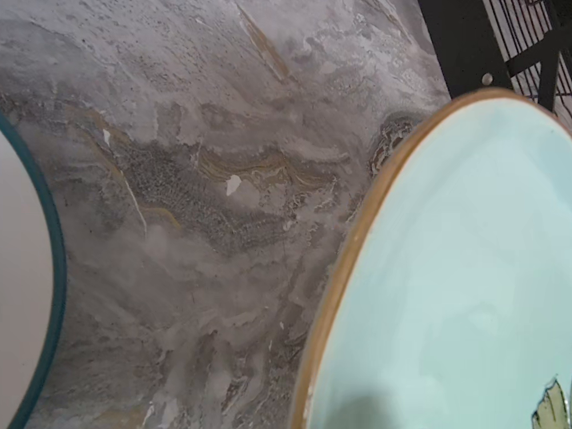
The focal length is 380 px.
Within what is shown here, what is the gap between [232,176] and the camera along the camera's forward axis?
228mm

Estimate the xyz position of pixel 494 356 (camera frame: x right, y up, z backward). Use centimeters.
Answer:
(7.9, -5.0, -13.1)

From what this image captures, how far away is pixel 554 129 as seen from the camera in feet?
0.430

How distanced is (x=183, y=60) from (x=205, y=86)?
0.055 ft

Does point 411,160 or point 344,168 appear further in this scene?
point 344,168

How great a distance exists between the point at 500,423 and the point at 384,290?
0.272 feet

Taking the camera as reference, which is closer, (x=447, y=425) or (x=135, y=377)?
(x=447, y=425)

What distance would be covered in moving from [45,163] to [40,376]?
3.44 inches

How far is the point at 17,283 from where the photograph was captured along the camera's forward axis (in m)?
0.170

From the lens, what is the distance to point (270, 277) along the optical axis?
22.1 cm

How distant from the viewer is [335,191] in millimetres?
257

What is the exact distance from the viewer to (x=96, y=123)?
0.206 m

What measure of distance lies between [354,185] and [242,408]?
147 mm

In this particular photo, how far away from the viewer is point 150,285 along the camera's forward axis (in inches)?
7.71

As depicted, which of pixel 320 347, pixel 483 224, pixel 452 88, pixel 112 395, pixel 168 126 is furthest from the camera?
pixel 452 88

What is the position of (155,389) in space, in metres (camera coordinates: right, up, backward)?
(-0.057, -0.075, -0.185)

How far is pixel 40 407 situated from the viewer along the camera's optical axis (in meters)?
0.169

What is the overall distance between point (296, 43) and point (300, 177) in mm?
92

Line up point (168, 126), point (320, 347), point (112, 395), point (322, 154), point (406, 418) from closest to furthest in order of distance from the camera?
point (320, 347), point (406, 418), point (112, 395), point (168, 126), point (322, 154)

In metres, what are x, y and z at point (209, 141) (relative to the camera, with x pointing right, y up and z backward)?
(-0.040, 0.037, -0.228)

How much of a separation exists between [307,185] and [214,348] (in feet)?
0.346

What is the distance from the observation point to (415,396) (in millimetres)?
107

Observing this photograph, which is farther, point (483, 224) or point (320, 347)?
point (483, 224)
